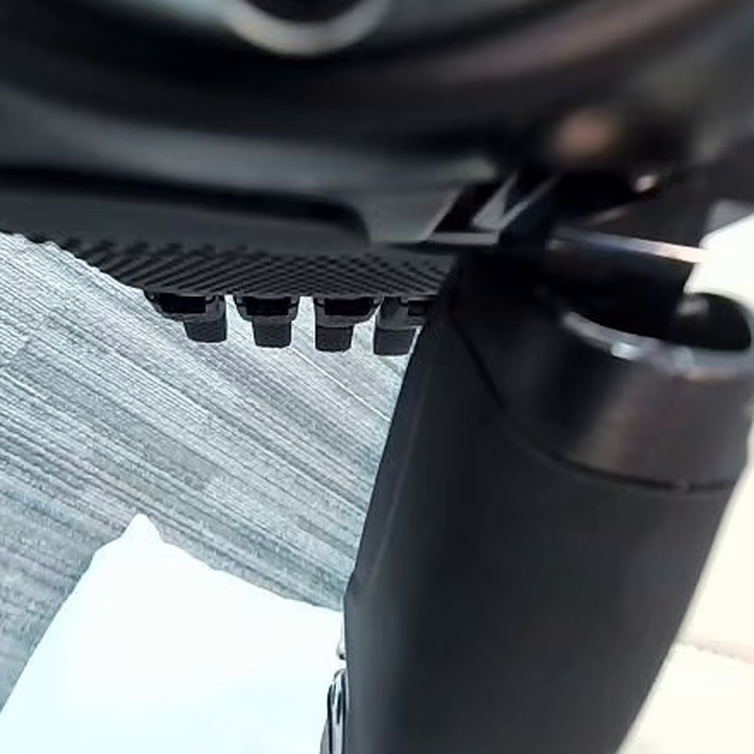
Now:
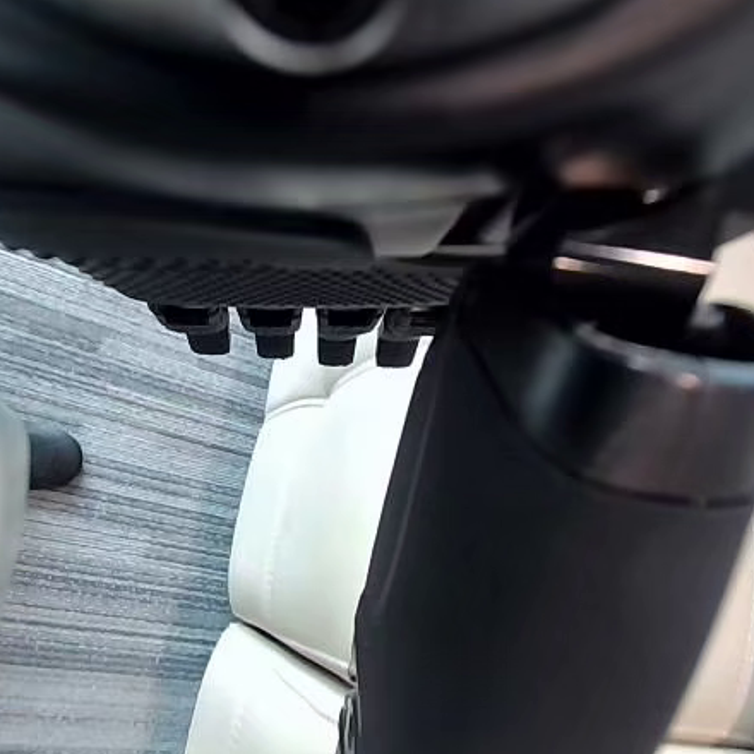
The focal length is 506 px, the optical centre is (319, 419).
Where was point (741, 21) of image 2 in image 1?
on the gripper
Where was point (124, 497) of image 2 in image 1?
hidden
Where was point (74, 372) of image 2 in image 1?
[176, 511]
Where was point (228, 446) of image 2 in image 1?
hidden
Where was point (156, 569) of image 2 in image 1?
out of view
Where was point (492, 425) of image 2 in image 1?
on the gripper
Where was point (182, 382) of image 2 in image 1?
[281, 541]
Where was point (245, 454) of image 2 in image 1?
hidden
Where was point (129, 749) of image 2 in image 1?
out of view
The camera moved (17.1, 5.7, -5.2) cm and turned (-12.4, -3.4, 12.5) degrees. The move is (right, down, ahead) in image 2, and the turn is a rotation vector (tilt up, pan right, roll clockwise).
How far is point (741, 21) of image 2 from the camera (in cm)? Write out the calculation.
Match in image 1: it moves with the camera, so can't triangulate
Estimated depth ≈ 3.3 cm
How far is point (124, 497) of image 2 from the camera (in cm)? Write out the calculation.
Match in image 1: hidden, so can't triangulate
Estimated depth ≈ 56.6 cm
